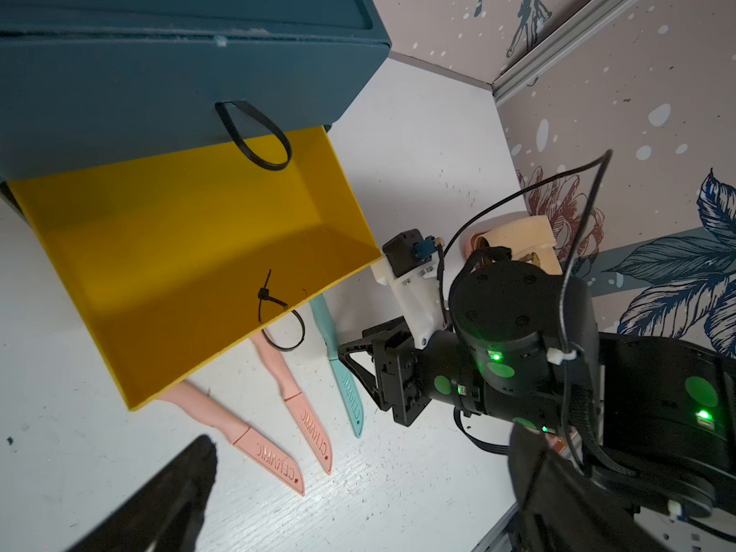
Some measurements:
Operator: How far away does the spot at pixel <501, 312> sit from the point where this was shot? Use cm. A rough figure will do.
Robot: 18 centimeters.
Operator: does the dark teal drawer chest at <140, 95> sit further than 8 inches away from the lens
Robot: No.
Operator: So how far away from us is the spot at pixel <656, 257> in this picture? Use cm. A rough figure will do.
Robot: 60 centimeters.
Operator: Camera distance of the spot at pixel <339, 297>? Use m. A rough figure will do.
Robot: 0.38 meters.
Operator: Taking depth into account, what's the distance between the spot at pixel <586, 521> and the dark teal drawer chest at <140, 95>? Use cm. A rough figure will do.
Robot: 19 centimeters.
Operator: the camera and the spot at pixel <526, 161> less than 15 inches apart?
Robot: No.
